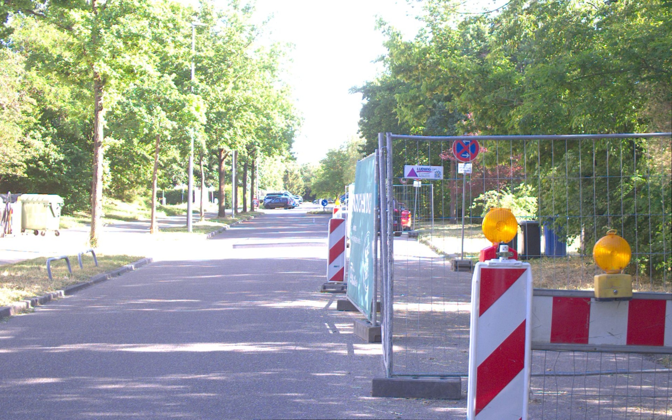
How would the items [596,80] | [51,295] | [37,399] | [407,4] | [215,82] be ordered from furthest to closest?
[215,82] > [407,4] > [51,295] > [596,80] > [37,399]

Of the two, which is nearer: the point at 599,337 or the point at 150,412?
the point at 599,337

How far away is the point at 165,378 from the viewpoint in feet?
33.4

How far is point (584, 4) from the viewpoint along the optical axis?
17.9 metres

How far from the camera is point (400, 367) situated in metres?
10.9

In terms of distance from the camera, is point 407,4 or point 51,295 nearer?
point 51,295

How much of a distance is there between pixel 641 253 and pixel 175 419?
12401 millimetres

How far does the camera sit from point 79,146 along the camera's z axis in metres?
65.9

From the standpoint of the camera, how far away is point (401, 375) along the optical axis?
9283 millimetres

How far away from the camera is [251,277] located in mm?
22905

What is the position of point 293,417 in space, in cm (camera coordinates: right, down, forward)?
(-28, 146, 833)

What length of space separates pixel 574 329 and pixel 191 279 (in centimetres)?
1664

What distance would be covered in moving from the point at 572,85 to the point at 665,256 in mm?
2581

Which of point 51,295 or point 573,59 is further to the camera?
point 51,295

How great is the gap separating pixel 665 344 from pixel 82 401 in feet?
15.5

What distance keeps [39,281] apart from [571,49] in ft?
31.2

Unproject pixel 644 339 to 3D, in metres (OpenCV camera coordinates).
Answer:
(1.59, 0.68, 6.13)

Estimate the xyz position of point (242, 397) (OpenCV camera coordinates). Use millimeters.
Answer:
(-694, 1445, 9107)

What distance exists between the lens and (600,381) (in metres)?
10.2

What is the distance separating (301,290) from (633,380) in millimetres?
9488

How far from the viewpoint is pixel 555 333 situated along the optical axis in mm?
6092

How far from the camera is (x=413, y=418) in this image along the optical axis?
27.5 ft

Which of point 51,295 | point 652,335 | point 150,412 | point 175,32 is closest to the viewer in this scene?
point 652,335
